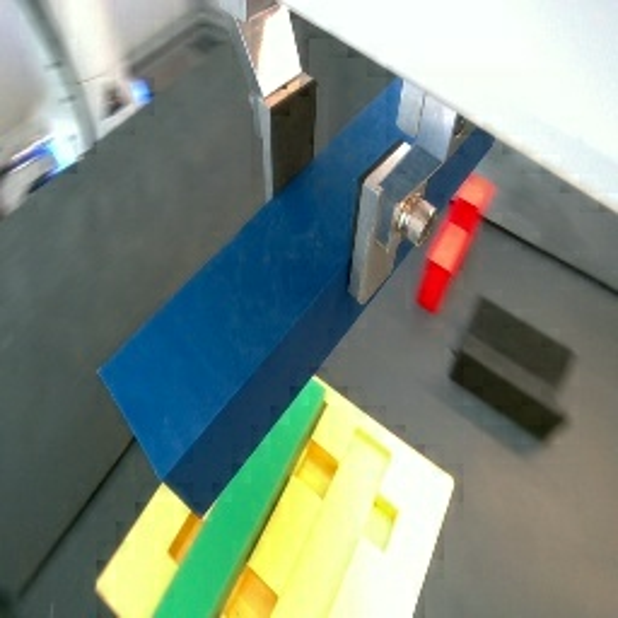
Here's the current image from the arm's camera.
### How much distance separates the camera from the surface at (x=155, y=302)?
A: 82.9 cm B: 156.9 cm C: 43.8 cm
C

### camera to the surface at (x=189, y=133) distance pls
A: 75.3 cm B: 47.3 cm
B

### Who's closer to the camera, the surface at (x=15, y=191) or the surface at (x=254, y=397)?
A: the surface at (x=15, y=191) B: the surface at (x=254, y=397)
B

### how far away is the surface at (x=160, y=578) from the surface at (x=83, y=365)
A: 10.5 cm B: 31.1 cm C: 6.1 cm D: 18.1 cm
D

